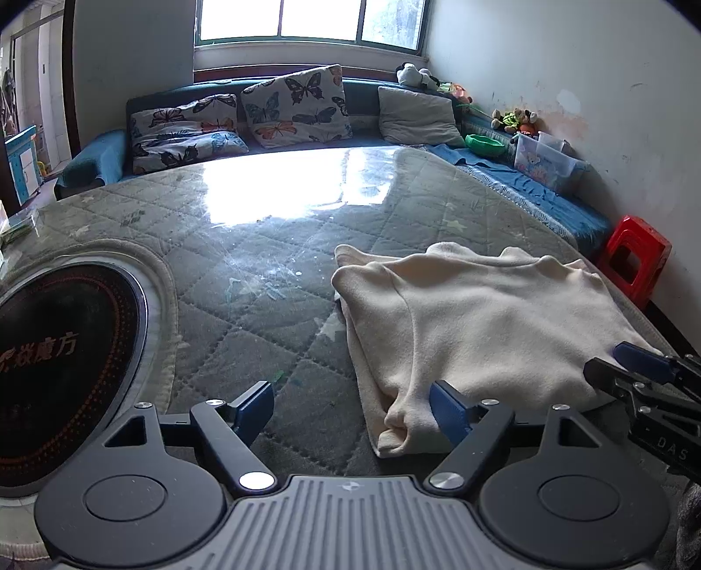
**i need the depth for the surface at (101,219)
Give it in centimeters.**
The depth is 30.1 cm.

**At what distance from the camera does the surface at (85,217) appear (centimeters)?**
Depth: 30.5 cm.

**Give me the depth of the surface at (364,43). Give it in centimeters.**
Estimated at 214.0 cm.

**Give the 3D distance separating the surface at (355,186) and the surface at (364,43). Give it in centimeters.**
My estimate is 279.7 cm.

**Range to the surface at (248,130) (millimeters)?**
Around 1565 mm.

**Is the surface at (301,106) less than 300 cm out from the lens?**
yep

